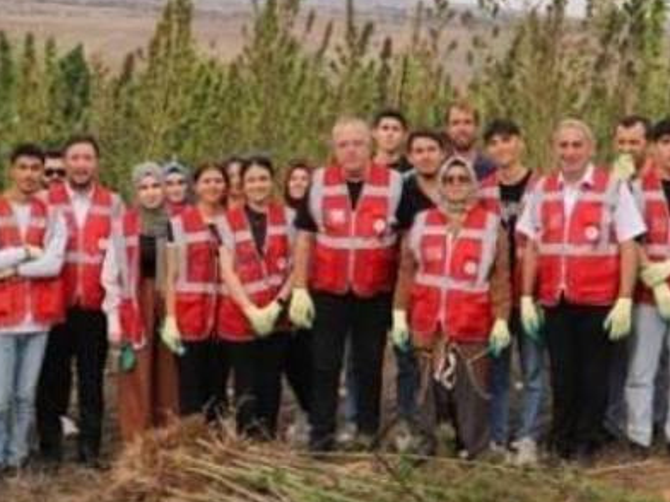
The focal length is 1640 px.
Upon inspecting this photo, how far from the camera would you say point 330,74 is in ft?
39.3

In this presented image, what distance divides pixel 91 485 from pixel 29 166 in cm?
166

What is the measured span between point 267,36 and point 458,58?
240 cm

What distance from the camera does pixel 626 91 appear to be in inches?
425

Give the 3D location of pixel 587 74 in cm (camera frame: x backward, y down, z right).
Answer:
(-1073, -116, 166)

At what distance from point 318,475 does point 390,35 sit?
5587 millimetres

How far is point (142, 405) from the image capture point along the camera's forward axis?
333 inches

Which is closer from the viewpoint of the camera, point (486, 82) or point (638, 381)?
point (638, 381)

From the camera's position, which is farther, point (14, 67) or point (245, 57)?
point (14, 67)

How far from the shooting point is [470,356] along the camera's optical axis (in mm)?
7930

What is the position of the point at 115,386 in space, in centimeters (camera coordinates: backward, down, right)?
(-1015, 83, -134)

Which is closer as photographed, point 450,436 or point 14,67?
point 450,436

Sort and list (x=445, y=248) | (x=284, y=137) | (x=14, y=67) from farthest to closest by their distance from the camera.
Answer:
(x=14, y=67) > (x=284, y=137) > (x=445, y=248)

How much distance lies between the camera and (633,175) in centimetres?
823

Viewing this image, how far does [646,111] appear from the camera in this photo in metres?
11.4

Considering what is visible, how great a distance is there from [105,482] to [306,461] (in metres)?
1.07

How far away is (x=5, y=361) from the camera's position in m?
7.85

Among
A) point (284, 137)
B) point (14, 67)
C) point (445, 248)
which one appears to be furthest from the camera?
point (14, 67)

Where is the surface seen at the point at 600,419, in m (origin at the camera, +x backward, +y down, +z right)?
(-8.24, 0.85, 1.34)

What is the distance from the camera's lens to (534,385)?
324 inches

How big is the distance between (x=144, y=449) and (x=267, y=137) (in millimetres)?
4084

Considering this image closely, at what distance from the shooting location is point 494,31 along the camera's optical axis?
1066 centimetres

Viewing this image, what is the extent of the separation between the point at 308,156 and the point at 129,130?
1.25m
